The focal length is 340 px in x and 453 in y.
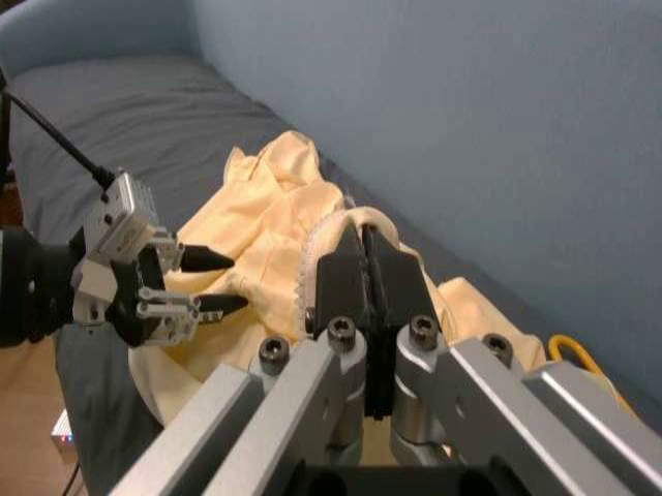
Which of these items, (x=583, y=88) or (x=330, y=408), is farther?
(x=583, y=88)

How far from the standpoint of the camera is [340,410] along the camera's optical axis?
0.289ft

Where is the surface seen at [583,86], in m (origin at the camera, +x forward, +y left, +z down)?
(0.449, -0.347, -0.163)

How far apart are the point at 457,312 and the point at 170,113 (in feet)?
2.553

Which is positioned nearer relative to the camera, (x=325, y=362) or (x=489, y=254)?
(x=325, y=362)

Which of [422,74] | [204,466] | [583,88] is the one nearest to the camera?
[204,466]

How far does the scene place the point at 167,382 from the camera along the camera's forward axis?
335mm

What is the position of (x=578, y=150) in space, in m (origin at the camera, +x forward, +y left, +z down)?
(0.471, -0.356, -0.102)

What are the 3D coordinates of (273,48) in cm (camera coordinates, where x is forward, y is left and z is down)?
(94.5, 15.0, -42.0)

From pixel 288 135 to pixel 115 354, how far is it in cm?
39.6

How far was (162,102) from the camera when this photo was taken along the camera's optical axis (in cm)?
87.6

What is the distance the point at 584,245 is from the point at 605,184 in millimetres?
71

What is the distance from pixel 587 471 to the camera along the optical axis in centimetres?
5.4

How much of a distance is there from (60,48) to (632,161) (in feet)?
4.890

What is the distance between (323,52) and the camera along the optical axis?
799 mm

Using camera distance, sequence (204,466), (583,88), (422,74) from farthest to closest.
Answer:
(422,74) → (583,88) → (204,466)

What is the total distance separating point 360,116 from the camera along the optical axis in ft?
2.497

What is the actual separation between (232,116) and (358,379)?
0.878 m

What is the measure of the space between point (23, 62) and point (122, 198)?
1203 millimetres

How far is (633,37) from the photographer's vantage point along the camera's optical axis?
404 mm

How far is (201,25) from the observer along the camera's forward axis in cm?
124.4

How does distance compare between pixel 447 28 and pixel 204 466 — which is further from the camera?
pixel 447 28

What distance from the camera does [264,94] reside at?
1039 millimetres
